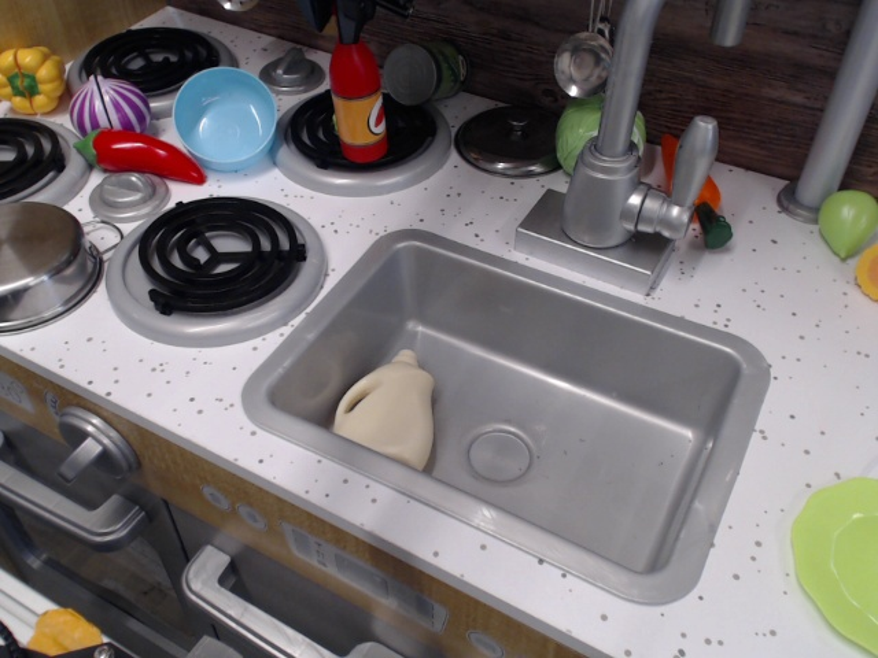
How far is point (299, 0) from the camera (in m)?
0.497
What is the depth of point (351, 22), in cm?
49.1
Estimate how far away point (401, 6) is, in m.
0.470
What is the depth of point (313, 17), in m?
0.509
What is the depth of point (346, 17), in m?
0.488
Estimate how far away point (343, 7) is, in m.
0.480
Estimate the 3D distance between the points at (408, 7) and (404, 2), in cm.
0.4
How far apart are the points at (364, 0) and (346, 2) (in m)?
0.010
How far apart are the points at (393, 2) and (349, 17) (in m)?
0.031
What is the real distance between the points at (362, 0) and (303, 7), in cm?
5.0
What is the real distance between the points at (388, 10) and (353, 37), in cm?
3.8
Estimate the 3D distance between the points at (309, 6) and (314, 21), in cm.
1.6
